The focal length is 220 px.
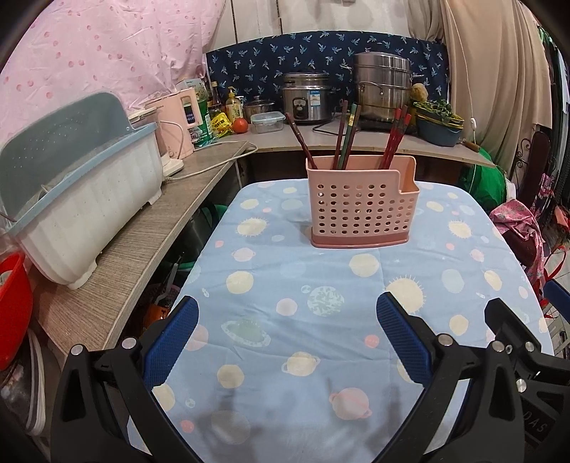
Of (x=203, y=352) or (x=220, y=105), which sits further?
(x=220, y=105)

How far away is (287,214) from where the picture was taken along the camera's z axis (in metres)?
0.467

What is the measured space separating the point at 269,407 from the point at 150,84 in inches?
40.94

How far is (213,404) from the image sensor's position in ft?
0.623

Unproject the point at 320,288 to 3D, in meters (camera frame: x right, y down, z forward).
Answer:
(0.051, 0.085, 0.314)

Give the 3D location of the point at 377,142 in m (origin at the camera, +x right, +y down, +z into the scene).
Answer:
(0.339, -0.325, 0.711)

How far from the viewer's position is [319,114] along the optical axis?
0.908 m

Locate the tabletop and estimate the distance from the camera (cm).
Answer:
[320, 320], 27.3 cm

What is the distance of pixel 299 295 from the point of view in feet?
1.012

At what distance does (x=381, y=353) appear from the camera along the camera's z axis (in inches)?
8.72

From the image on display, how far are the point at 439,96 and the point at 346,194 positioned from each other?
114.5 cm

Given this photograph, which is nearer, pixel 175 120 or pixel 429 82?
pixel 175 120

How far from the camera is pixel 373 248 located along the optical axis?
36.2 centimetres

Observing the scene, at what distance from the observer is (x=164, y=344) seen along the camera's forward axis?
0.070 m

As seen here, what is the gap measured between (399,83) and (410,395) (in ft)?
3.296

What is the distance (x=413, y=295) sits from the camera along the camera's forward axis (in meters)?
0.275

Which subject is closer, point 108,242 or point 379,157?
point 379,157

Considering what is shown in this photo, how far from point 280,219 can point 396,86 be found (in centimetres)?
77.2
